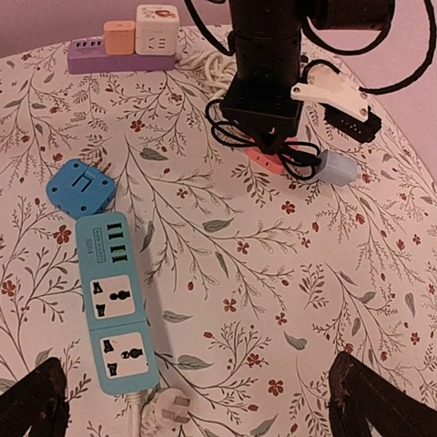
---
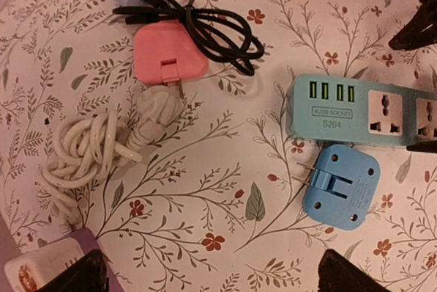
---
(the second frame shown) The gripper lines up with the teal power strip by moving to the right.
